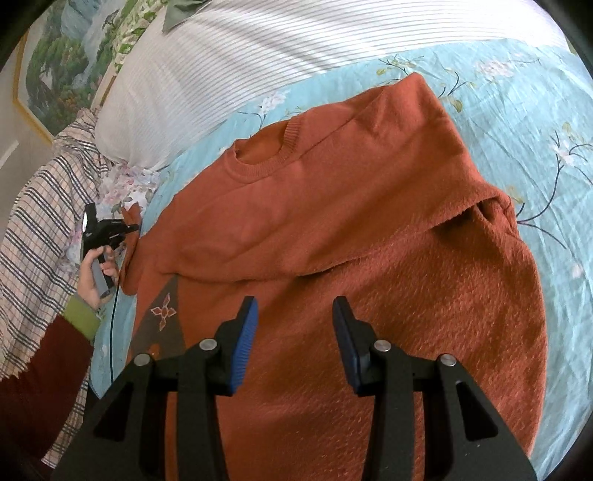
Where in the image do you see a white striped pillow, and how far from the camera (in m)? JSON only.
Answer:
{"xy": [241, 67], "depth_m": 0.353}

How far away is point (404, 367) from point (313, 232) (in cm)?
13.5

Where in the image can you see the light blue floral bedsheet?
(519, 93)

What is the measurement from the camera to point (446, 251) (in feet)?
0.375

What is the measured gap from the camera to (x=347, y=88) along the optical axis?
0.303m

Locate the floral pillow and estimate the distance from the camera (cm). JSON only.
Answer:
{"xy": [126, 185], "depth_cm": 57.3}

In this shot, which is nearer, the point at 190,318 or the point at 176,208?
the point at 190,318

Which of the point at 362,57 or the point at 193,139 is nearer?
the point at 362,57

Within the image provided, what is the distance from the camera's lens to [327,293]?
0.153 m

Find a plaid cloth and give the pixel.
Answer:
[41, 222]

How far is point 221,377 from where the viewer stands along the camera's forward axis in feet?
0.211

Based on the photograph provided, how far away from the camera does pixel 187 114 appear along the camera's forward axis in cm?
44.4

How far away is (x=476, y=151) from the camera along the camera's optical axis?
0.130 meters

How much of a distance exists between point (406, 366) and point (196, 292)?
0.222 m

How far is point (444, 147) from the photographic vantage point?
0.138 m

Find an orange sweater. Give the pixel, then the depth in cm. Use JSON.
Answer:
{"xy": [334, 222], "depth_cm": 17.8}

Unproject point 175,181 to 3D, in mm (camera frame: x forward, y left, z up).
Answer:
(496, 293, 151)

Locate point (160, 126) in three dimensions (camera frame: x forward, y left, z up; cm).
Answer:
(47.1, 35.5, 30.9)

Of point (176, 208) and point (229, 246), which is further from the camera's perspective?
point (176, 208)

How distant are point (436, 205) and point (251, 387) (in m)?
0.180

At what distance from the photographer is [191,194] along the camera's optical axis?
347 mm

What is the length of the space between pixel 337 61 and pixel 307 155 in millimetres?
280
